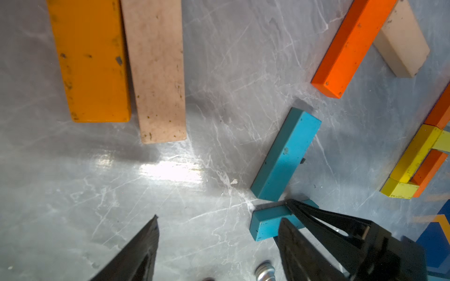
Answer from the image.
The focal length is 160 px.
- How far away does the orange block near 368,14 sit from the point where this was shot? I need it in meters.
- Depth: 0.126 meters.
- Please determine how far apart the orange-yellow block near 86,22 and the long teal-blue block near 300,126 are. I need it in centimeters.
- Straight line: 15.9 centimeters.
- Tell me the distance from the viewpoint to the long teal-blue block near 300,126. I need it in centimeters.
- 14.3 centimeters, roughly.
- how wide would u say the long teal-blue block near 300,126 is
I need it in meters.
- It's about 0.033 meters across.
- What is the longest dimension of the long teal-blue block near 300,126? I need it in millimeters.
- Roughly 88 millimeters.
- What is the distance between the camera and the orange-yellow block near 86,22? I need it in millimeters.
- Roughly 75 millimeters from the viewpoint.
